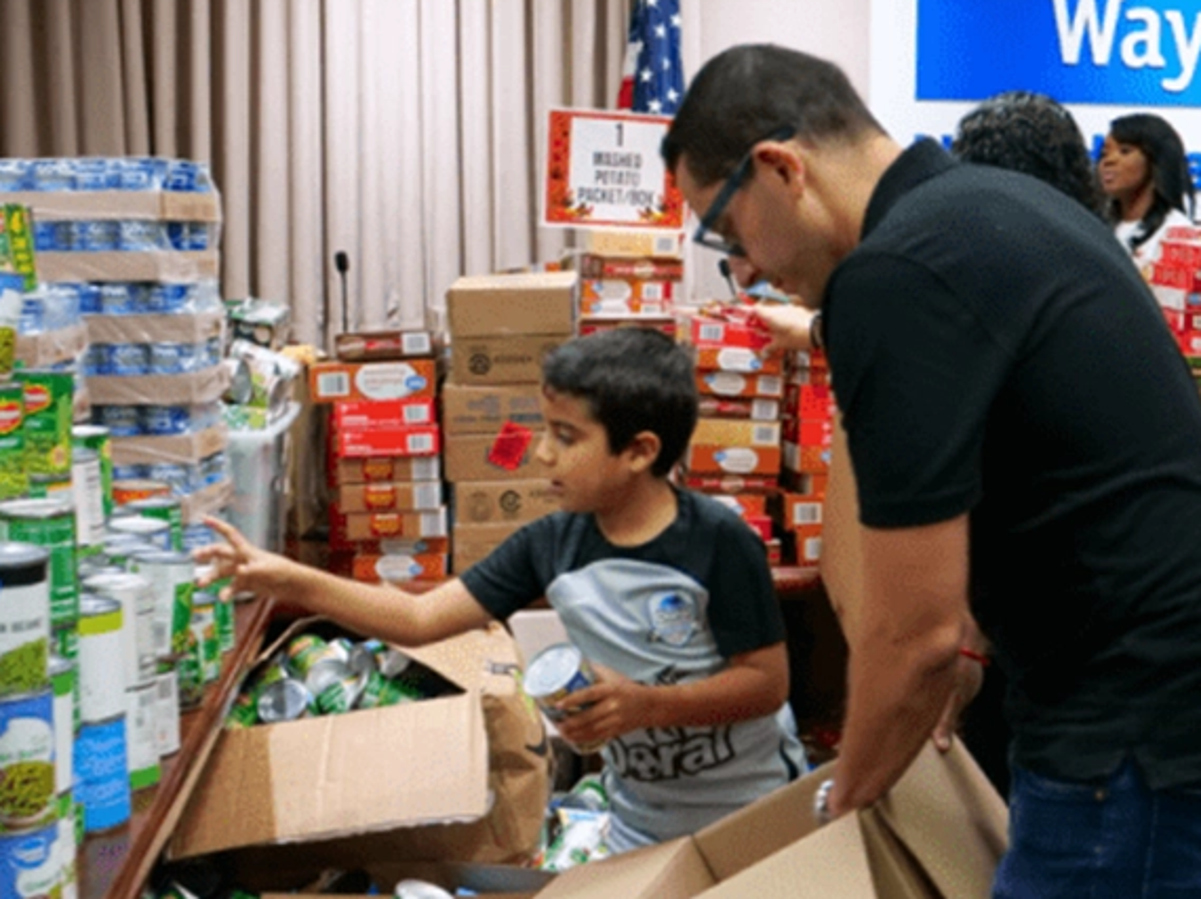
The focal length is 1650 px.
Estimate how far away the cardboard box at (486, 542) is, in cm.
376.8
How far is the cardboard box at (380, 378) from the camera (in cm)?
373.6
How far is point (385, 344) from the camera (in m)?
3.762
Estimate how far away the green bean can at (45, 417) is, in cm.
160.9
